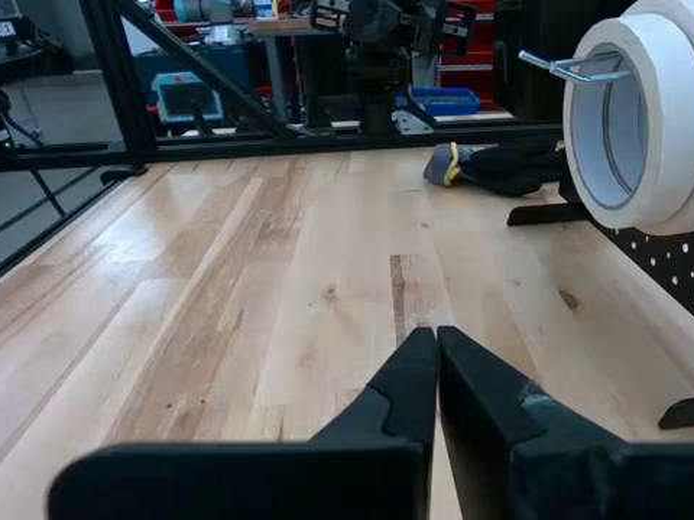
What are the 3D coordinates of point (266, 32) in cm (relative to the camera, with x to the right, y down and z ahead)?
(-39.3, -113.1, 236.1)

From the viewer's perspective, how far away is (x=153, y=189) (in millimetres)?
635

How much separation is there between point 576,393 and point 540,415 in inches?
9.55

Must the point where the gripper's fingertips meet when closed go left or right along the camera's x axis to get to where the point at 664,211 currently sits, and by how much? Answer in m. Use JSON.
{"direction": "right", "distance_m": 0.123}

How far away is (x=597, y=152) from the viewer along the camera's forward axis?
25.4 centimetres

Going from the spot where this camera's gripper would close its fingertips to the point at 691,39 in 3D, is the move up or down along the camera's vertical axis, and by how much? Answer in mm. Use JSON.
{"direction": "up", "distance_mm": 109}

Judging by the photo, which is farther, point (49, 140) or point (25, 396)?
point (49, 140)

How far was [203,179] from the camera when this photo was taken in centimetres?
65.3

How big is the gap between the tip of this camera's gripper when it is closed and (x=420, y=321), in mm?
241

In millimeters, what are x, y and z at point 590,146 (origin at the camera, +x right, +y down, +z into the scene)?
(140, -65, 256)

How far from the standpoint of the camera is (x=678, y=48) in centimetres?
17.8

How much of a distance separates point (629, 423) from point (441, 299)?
15.7 centimetres

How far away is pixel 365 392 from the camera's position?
2.82 inches

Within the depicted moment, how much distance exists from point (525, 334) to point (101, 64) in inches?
26.30

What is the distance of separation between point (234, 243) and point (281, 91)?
232.8 centimetres

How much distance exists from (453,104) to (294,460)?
2.674 metres

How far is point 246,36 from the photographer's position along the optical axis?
8.289 feet

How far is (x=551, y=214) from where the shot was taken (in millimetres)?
456

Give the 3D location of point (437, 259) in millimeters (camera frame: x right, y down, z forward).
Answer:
(82, -1, 418)

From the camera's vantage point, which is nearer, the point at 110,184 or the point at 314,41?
the point at 110,184

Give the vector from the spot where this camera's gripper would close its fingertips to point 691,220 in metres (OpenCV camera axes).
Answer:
(0.138, -0.037, 0.092)

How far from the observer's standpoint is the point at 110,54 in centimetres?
66.9

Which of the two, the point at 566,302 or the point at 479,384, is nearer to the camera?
the point at 479,384

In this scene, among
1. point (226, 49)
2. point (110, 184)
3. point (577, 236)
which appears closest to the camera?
point (577, 236)

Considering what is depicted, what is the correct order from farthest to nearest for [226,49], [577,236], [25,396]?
1. [226,49]
2. [577,236]
3. [25,396]

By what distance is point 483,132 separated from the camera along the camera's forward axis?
2.279 feet

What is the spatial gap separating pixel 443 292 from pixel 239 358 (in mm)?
163
